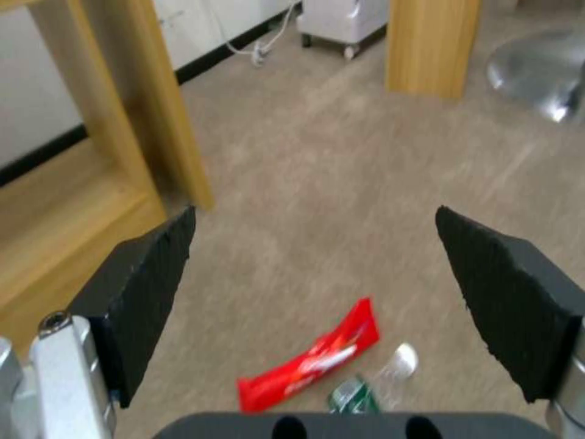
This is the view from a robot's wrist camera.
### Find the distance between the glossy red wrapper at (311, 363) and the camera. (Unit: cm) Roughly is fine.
Around 45cm

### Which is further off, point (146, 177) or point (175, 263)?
Point (146, 177)

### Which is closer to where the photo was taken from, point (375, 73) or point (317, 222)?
Point (317, 222)

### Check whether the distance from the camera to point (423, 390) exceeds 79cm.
No

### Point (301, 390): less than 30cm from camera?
No

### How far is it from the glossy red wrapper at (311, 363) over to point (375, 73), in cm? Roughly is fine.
Around 90cm

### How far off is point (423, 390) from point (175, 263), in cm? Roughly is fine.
Around 45cm

